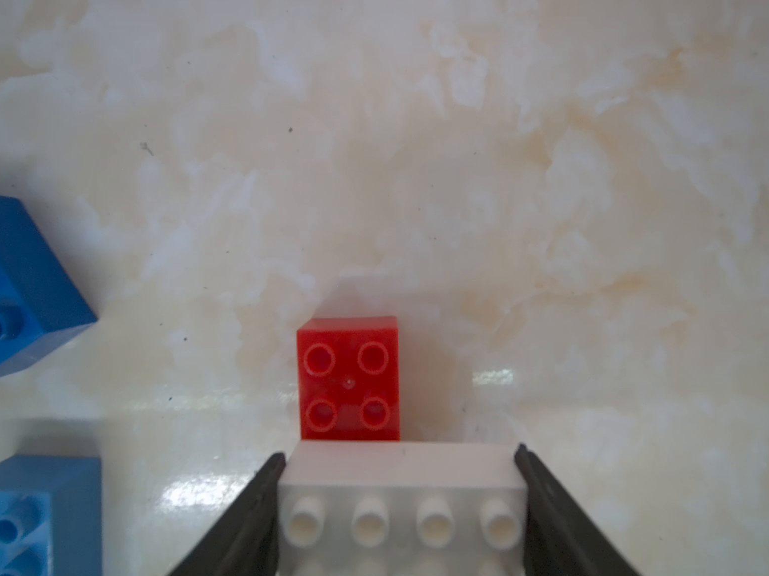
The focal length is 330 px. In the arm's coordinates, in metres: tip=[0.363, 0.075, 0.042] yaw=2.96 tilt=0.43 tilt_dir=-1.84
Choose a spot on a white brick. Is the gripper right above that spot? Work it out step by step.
White brick: at (403, 511)
Going straight down, the gripper lands at: (403, 479)
Gap right in the image ≈ -0.001 m
Gap up in the image ≈ 0.006 m (measured in the arm's xy plane; from this camera angle, the point appears below the landing spot)
Image right, in the arm's axes = (cos(yaw), sin(yaw)) = (cos(2.96), sin(2.96)) = (-0.984, 0.181)
Image up, in the arm's axes = (-sin(yaw), cos(yaw)) = (-0.181, -0.984)
Move = gap right × image right + gap up × image up = -0.001 × (-0.984, 0.181) + 0.006 × (-0.181, -0.984) = (0.000, -0.006) m
Target = tip + move = (0.363, 0.075) + (0.000, -0.006) = (0.363, 0.069) m
Length of the move = √(0.000² + (-0.006)²) = 0.006 m
Lined up (within 0.02 m)? 0.006 < 0.02, so yes
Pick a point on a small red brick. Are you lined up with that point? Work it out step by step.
Small red brick: at (348, 379)
Going straight down, the gripper lands at: (403, 479)
Gap right in the image ≈ -0.017 m
Gap up in the image ≈ 0.024 m
Image right, in the arm's axes = (cos(yaw), sin(yaw)) = (cos(2.96), sin(2.96)) = (-0.984, 0.181)
Image up, in the arm's axes = (-sin(yaw), cos(yaw)) = (-0.181, -0.984)
Move = gap right × image right + gap up × image up = -0.017 × (-0.984, 0.181) + 0.024 × (-0.181, -0.984) = (0.012, -0.027) m
Target = tip + move = (0.363, 0.075) + (0.012, -0.027) = (0.375, 0.048) m
Length of the move = √(0.012² + (-0.027)²) = 0.030 m
Lined up (within 0.02 m)? 0.030 ≥ 0.02, so no
